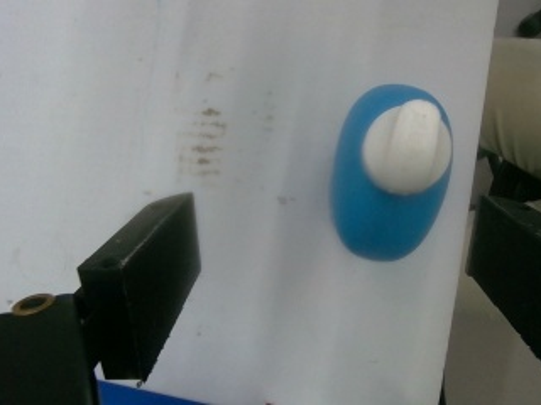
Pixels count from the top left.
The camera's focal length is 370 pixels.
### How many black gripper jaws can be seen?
Two jaws

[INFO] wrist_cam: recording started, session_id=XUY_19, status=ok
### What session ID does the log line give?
XUY_19

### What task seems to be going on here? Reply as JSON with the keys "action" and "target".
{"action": "reach for and grasp", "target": "blue object with a white top"}

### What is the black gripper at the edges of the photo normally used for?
It is used to grasp and hold objects.

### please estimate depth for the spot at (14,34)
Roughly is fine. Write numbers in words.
thirty-seven centimetres

